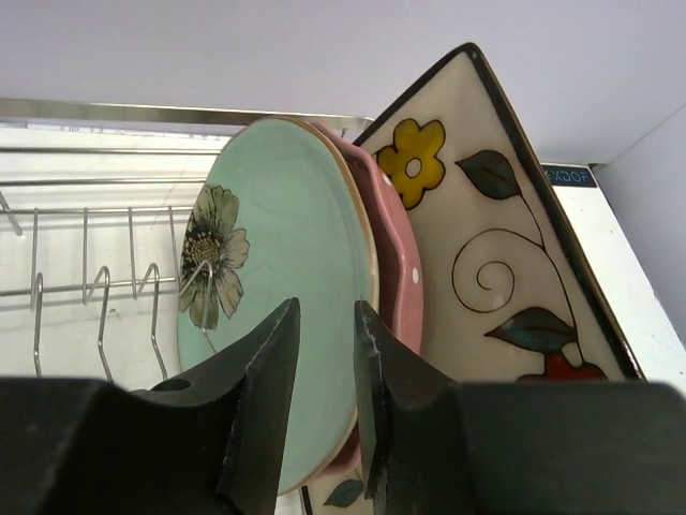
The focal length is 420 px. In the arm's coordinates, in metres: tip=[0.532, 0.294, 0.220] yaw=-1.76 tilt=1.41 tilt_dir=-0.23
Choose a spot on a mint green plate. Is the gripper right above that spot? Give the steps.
Mint green plate: pixel (280, 224)
Where the gripper would land: (301, 348)
Offset right in the image ≈ -0.014 m
Offset up in the image ≈ 0.068 m
Image right, in the arm's axes = (cos(yaw), sin(yaw)) = (cos(-1.76), sin(-1.76)) = (-0.188, -0.982)
Image up, in the arm's axes = (-sin(yaw), cos(yaw)) = (0.982, -0.188)
Move = offset right × image right + offset up × image up = -0.014 × (-0.188, -0.982) + 0.068 × (0.982, -0.188) = (0.069, 0.001) m
New position = tip + move = (0.532, 0.294) + (0.069, 0.001) = (0.601, 0.295) m
Distance to move = √(0.069² + 0.001²) = 0.069 m
Lined up (within 0.02 m)? 0.069 ≥ 0.02, so no
